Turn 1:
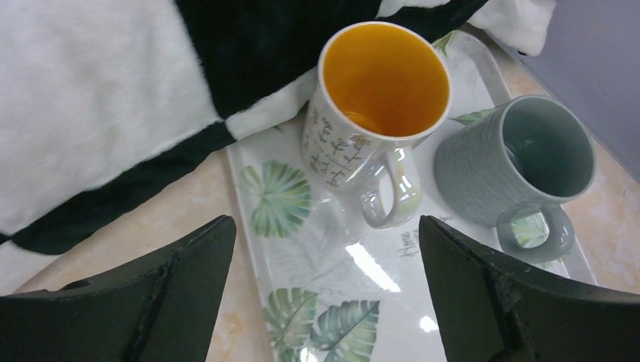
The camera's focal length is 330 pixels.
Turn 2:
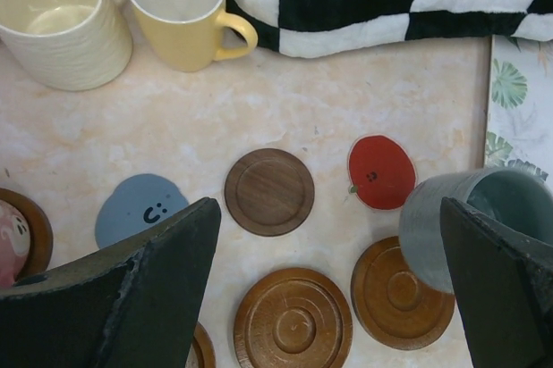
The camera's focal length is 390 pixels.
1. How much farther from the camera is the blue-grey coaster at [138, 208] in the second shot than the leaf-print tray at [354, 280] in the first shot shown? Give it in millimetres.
76mm
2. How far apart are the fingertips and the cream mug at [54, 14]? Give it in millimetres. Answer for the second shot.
approximately 402mm
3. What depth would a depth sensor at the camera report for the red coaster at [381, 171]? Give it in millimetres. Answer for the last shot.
approximately 430mm
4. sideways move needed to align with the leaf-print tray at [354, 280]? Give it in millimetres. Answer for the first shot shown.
26mm right
